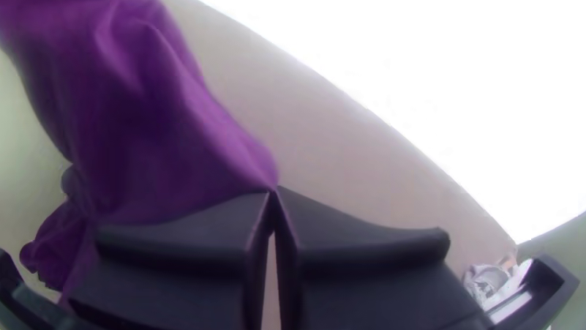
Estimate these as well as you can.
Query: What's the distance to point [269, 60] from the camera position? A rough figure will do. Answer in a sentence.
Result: The camera is separated from point [269, 60] by 38 cm.
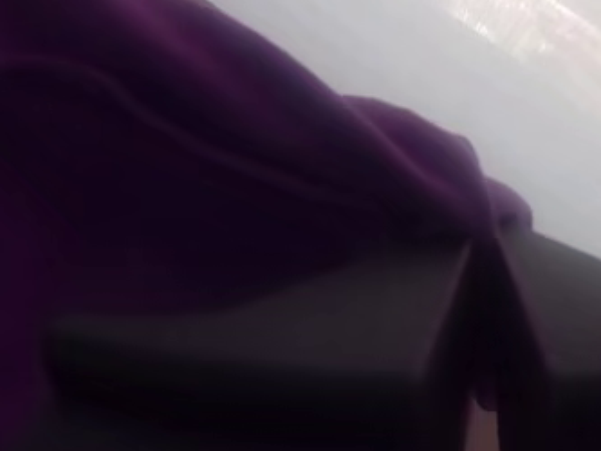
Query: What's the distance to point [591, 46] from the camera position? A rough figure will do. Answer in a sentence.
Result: The camera is separated from point [591, 46] by 31 cm.
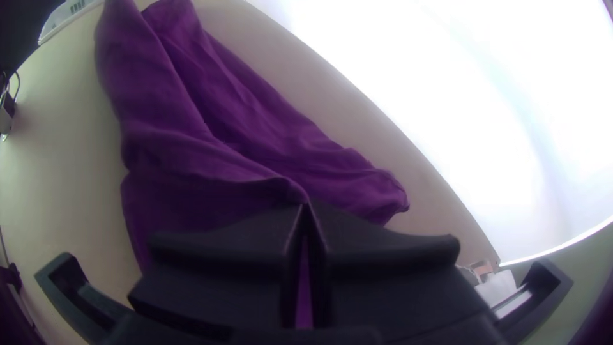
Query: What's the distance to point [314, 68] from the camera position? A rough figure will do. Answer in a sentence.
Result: The camera is separated from point [314, 68] by 36 cm.
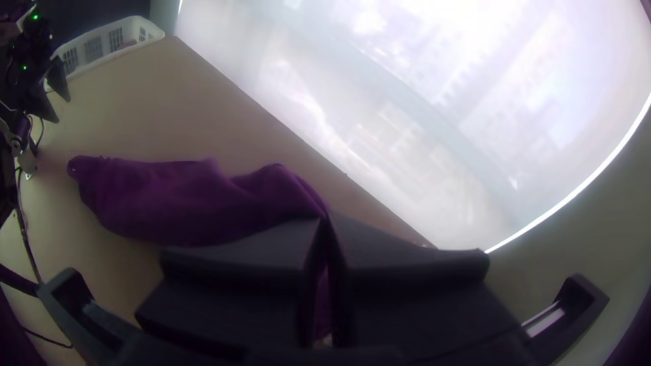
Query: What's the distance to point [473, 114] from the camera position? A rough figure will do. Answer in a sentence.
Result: The camera is separated from point [473, 114] by 56 cm.
